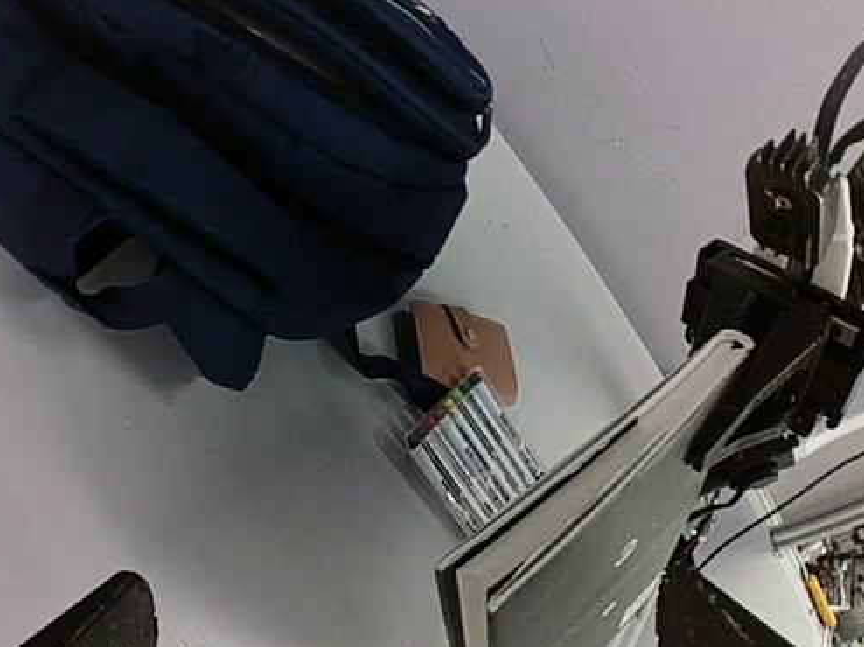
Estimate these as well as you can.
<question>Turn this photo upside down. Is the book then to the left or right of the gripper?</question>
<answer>left</answer>
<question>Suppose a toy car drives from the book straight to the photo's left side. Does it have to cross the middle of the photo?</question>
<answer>yes</answer>
